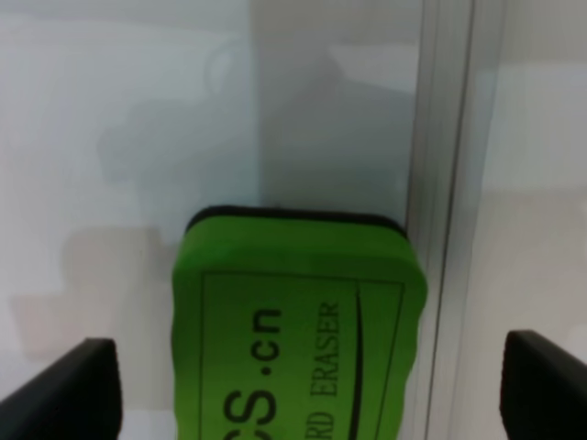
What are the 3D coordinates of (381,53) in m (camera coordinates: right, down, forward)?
(0.019, -0.038, 0.127)

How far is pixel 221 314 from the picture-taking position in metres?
0.129

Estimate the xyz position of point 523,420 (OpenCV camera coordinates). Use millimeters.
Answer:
(44, 38, 109)

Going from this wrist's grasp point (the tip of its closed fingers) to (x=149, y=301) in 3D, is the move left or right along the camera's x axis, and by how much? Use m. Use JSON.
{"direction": "left", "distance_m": 0.043}

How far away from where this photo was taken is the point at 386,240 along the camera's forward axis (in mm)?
131

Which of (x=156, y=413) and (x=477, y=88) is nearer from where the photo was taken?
(x=477, y=88)

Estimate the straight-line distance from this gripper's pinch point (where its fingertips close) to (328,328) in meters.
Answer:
0.013

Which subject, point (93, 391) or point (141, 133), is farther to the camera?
point (141, 133)

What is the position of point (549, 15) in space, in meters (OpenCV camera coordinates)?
(0.057, -0.047, 0.128)

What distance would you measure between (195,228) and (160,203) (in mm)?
14

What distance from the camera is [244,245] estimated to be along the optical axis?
12.4 centimetres

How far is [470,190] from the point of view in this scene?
0.472 feet

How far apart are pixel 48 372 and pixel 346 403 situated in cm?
7.3

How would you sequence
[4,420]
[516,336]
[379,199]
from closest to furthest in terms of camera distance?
[4,420]
[516,336]
[379,199]

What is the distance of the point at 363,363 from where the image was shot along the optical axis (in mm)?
136

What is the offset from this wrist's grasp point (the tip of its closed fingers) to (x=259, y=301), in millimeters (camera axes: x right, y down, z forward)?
(-11, -12, 8)

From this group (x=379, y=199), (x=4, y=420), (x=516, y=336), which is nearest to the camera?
(x=4, y=420)

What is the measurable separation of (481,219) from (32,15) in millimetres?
117

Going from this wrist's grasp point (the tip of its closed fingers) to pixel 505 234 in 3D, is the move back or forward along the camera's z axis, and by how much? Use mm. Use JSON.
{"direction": "forward", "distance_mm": 31}

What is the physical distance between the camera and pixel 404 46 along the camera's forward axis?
0.417 feet

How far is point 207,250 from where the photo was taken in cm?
12.3

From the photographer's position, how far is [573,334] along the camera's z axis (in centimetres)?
16.7

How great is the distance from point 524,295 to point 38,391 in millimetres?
127

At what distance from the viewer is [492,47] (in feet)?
0.424

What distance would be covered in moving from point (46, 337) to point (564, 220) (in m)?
0.145

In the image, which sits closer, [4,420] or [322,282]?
[4,420]
